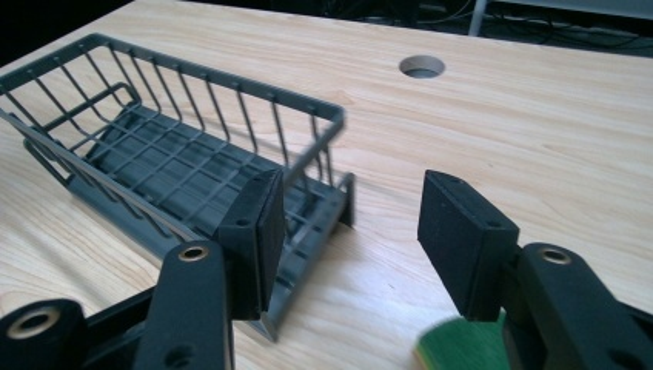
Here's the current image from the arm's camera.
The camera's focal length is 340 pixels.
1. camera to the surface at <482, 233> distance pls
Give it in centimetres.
7.2 cm.
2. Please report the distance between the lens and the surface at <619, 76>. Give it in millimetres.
326 mm.
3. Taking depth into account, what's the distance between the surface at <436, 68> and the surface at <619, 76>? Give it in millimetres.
173 mm.
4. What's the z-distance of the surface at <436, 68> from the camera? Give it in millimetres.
384 mm.
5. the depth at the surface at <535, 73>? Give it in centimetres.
34.2 cm.
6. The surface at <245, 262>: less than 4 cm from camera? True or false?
False.
